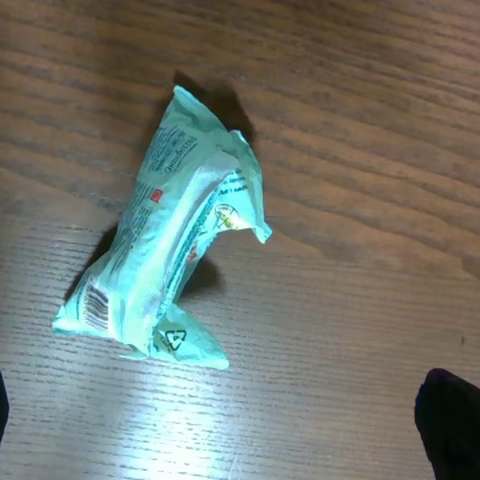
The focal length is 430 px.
Which gripper-frame move puts the fingers right at the green packet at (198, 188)?
Left: 0.4 cm; up: 1.7 cm; forward: 8.9 cm
Could you estimate how far the barcode is from the camera?
A) 9.7 cm B) 18.3 cm
B
How far must I translate sideways so my jaws align with the barcode?
A) left: 4.8 cm B) right: 4.8 cm
A
